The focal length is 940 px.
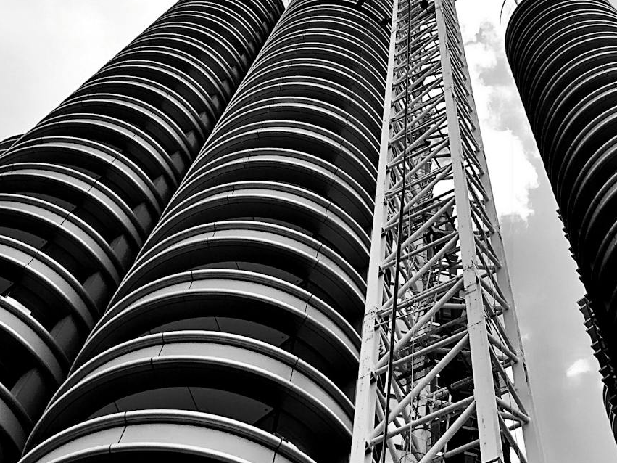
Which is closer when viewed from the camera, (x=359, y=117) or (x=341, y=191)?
(x=341, y=191)

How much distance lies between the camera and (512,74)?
69516 millimetres

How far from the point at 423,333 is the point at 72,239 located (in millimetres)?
15722

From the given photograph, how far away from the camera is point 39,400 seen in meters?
28.2

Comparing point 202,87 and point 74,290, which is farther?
point 202,87

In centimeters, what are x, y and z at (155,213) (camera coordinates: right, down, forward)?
(-607, -72, 3909)

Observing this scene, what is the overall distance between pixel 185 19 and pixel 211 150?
22.0 metres

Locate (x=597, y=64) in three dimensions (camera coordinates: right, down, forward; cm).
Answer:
(1592, -920, 5047)

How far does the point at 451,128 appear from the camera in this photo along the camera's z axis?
93.5ft

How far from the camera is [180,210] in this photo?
32.6 m

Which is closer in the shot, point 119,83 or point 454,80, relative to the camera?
point 454,80

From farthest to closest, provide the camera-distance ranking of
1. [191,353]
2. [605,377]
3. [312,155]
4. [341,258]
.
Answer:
[605,377], [312,155], [341,258], [191,353]

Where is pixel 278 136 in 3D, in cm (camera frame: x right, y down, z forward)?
(-109, -360, 3597)

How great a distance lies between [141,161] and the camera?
1565 inches

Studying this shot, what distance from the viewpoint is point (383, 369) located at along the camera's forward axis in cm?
2026

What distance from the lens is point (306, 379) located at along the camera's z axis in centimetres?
2402

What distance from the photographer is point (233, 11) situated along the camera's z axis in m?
60.5

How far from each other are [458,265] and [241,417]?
7260 millimetres

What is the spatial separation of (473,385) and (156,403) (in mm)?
9648

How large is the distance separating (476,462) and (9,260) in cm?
1645

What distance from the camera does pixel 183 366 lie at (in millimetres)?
23514

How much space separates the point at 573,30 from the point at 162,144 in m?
28.4

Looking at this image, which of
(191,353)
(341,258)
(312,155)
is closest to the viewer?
(191,353)
